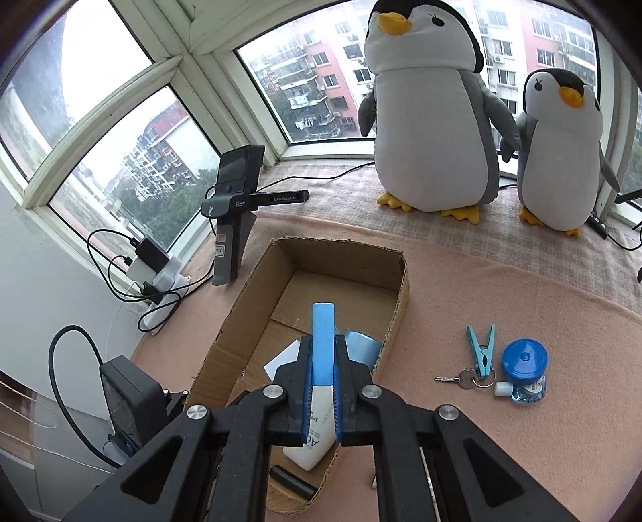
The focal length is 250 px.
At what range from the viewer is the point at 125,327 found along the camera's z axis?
36.5cm

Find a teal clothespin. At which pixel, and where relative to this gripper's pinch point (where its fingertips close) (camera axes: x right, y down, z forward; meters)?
[482,349], offset (0.149, 0.031, 0.062)

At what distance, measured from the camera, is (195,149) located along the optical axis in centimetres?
46.0

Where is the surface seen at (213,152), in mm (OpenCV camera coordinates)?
(-261, -301, 499)

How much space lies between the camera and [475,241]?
264mm

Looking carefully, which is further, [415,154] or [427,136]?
[415,154]

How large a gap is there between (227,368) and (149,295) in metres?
0.239

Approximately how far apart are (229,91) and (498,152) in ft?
1.721

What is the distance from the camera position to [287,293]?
1.040 ft

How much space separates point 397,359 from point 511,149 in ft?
0.925

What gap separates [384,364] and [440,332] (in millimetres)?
66

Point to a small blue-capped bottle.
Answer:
(524, 370)

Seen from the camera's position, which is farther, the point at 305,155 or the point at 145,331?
the point at 305,155

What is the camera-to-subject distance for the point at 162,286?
382 millimetres

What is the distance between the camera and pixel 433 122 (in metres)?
0.208

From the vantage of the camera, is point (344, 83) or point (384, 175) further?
point (344, 83)

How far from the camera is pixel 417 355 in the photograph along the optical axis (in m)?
0.224

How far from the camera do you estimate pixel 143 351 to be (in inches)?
15.17

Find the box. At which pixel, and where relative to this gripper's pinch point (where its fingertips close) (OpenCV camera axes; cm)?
[249,289], offset (-8.5, -2.3, 14.6)

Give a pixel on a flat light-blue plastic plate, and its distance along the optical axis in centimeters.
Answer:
(323, 317), 11.4 centimeters

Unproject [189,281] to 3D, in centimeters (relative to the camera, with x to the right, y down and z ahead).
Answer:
(-25.4, 0.7, 42.8)
